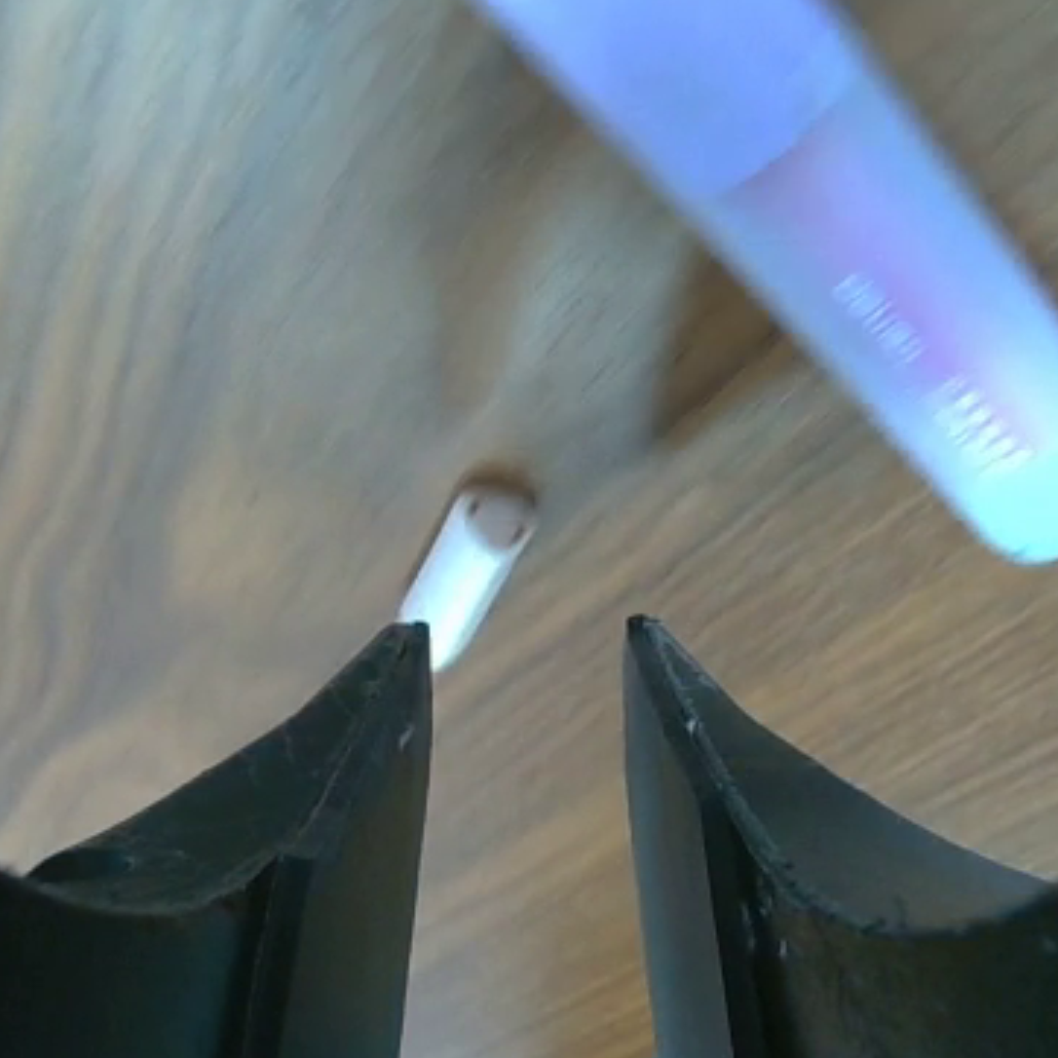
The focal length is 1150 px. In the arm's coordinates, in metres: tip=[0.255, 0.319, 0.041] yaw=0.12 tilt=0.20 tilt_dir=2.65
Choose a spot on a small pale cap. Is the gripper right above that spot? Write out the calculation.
Small pale cap: at (463, 571)
Spot straight below the gripper: (557, 506)
Error right in the image ≈ -0.013 m
Error up in the image ≈ -0.010 m
Image right, in the arm's axes = (cos(yaw), sin(yaw)) = (cos(0.12), sin(0.12)) = (0.993, 0.120)
Image up, in the arm's axes = (-sin(yaw), cos(yaw)) = (-0.120, 0.993)
Move = error right × image right + error up × image up = -0.013 × (0.993, 0.120) + (-0.010) × (-0.120, 0.993) = (-0.012, -0.011) m
Goal = tip + move = (0.255, 0.319) + (-0.012, -0.011) = (0.243, 0.308) m
Distance to move = √((-0.012)² + (-0.011)²) = 0.016 m
Lined up (within 0.02 m)? 0.016 < 0.02, so yes
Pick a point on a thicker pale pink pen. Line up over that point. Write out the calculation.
Thicker pale pink pen: at (775, 147)
Spot straight below the gripper: (557, 506)
Error right in the image ≈ 0.022 m
Error up in the image ≈ 0.067 m
Image right, in the arm's axes = (cos(yaw), sin(yaw)) = (cos(0.12), sin(0.12)) = (0.993, 0.120)
Image up, in the arm's axes = (-sin(yaw), cos(yaw)) = (-0.120, 0.993)
Move = error right × image right + error up × image up = 0.022 × (0.993, 0.120) + 0.067 × (-0.120, 0.993) = (0.014, 0.069) m
Goal = tip + move = (0.255, 0.319) + (0.014, 0.069) = (0.269, 0.388) m
Distance to move = √(0.014² + 0.069²) = 0.070 m
Lined up before moving (within 0.02 m)? 0.070 ≥ 0.02, so no
